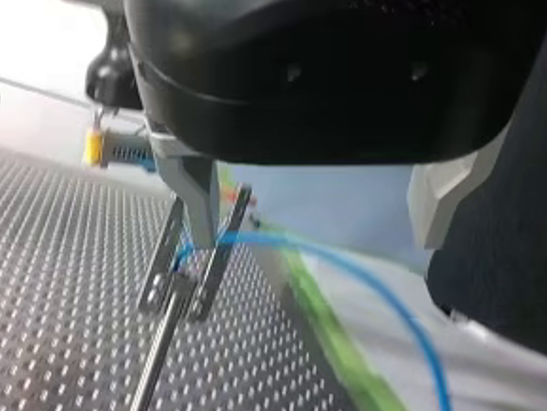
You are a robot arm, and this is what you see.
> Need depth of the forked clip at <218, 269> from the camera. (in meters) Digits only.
0.247
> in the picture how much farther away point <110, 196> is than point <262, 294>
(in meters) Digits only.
0.152
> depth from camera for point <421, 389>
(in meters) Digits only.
0.524
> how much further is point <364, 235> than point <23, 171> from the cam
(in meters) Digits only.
0.357
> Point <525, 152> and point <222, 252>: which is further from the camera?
point <525, 152>
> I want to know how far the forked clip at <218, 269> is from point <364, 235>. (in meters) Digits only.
0.871
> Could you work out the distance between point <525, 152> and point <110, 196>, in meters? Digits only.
0.593
